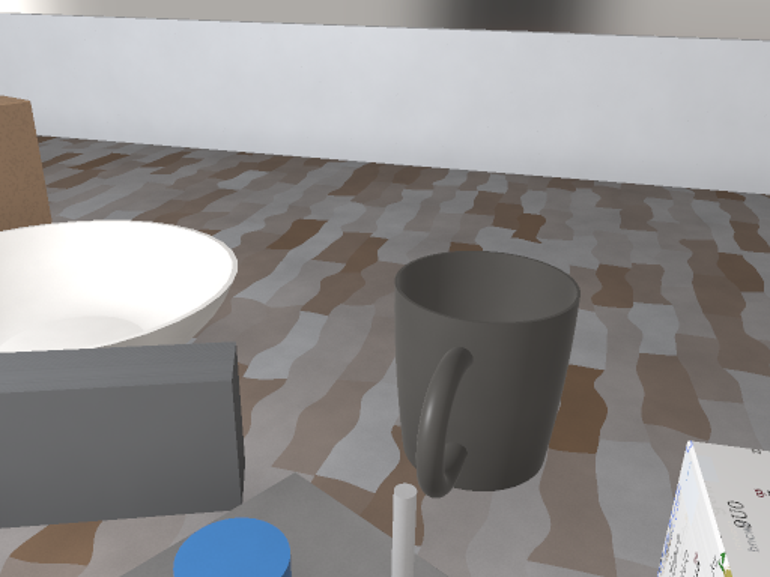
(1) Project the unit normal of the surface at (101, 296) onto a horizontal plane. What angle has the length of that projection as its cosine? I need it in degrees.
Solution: 58 deg
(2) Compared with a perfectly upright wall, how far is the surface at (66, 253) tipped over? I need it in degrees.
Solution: 36 deg
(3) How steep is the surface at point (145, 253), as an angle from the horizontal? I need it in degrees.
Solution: 54 deg
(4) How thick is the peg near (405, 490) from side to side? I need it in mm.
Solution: 6 millimeters
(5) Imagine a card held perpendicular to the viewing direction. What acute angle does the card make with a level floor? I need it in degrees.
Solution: 66 deg
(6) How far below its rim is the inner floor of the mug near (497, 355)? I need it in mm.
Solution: 77 millimeters
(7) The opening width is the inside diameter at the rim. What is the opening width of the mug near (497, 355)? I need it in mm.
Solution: 73 millimeters
